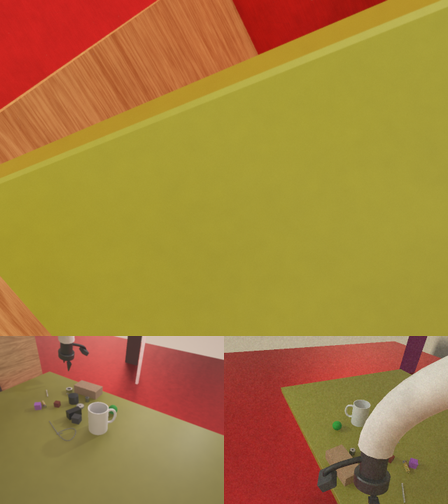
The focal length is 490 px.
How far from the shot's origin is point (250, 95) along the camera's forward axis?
0.576 ft

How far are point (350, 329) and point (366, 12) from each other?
0.141 m

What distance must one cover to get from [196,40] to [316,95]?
2.201 feet

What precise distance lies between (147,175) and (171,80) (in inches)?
20.09

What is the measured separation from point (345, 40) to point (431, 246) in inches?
3.50

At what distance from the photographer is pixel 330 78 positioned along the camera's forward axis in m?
0.165

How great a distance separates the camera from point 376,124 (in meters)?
0.170

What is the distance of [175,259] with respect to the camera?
23.1 cm

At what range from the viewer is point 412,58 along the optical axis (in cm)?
15.5

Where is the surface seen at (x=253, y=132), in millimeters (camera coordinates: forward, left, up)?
(183, -11, 13)

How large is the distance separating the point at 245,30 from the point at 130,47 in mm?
463

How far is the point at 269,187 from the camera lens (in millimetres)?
195

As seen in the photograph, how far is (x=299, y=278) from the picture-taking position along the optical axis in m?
0.217

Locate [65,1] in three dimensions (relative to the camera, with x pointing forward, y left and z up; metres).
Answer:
(1.115, 0.363, 0.382)

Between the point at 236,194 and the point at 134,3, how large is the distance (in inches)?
38.36

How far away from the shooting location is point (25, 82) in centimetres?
126.6

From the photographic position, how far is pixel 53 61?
3.967 ft

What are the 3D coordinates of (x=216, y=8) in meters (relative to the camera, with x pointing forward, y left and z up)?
(0.927, 0.015, 0.304)
